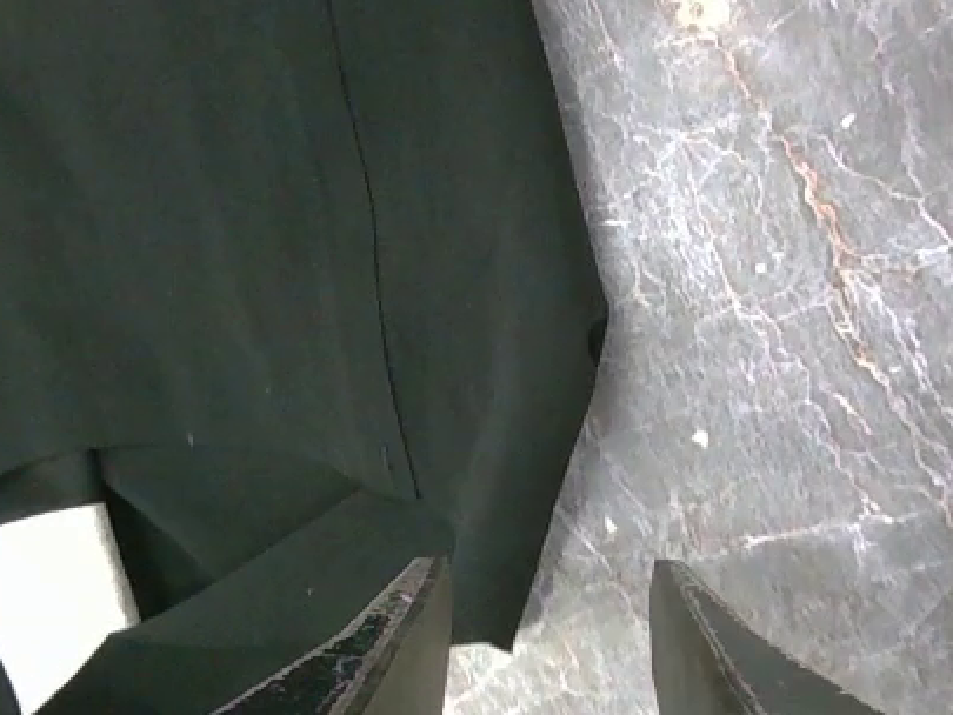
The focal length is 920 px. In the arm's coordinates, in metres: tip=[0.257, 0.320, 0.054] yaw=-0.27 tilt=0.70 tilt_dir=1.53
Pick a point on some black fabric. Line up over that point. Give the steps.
Black fabric: pixel (203, 238)
Going straight down, the gripper lands at: (589, 520)
Gap right in the picture ≈ -0.081 m
Gap up in the picture ≈ 0.056 m
Picture right, in the arm's axes = (cos(yaw), sin(yaw)) = (cos(-0.27), sin(-0.27)) = (0.964, -0.267)
Picture up, in the arm's axes = (-sin(yaw), cos(yaw)) = (0.267, 0.964)
Move = gap right × picture right + gap up × picture up = -0.081 × (0.964, -0.267) + 0.056 × (0.267, 0.964) = (-0.063, 0.076) m
Target = tip + move = (0.257, 0.320) + (-0.063, 0.076) = (0.194, 0.396) m
Distance to move = √((-0.063)² + 0.076²) = 0.099 m
Lined up before moving (within 0.02 m)? 0.099 ≥ 0.02, so no
